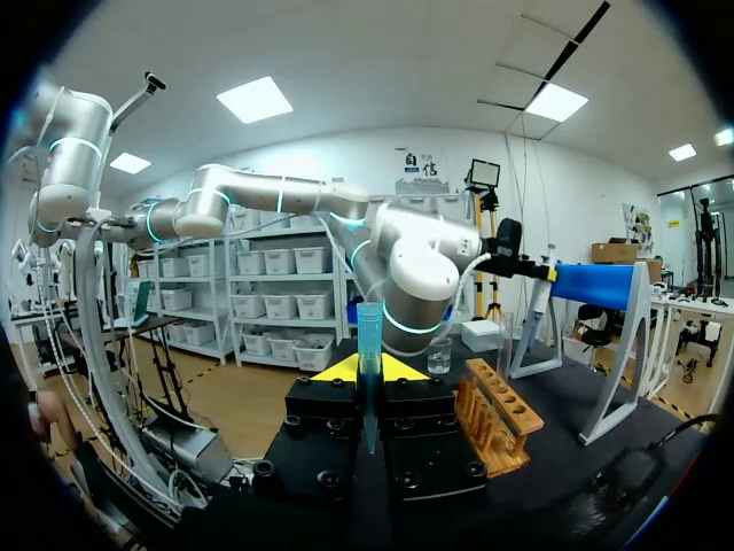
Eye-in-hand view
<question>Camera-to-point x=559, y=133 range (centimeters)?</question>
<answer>Around 208 centimeters.</answer>
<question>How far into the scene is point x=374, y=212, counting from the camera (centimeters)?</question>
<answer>Around 200 centimeters.</answer>
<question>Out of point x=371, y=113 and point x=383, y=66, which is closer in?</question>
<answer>Point x=383, y=66.</answer>
